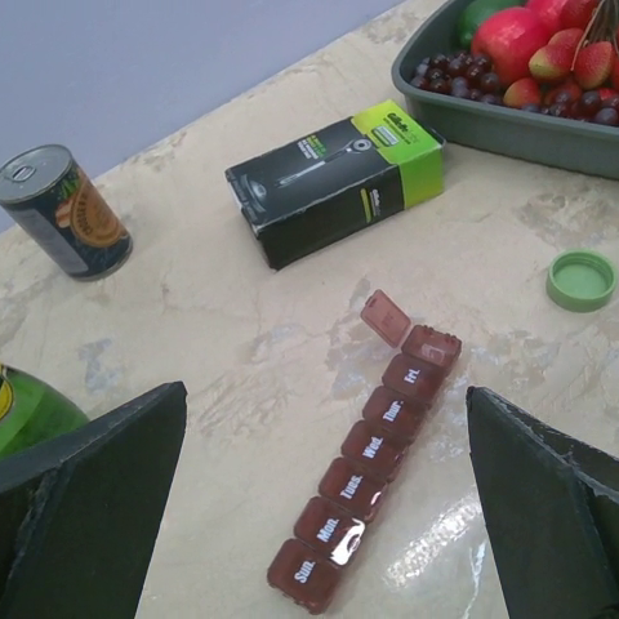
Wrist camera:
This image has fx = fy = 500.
If the green lid at (580, 274) is going to bump into the maroon lid at (299, 570) by moving sideways, it has to move which way in the picture, right or left? Answer: left
To push the green lid at (580, 274) off the nearer of the photo's left and right edges, which side of it do I poke, right or left? Answer: left
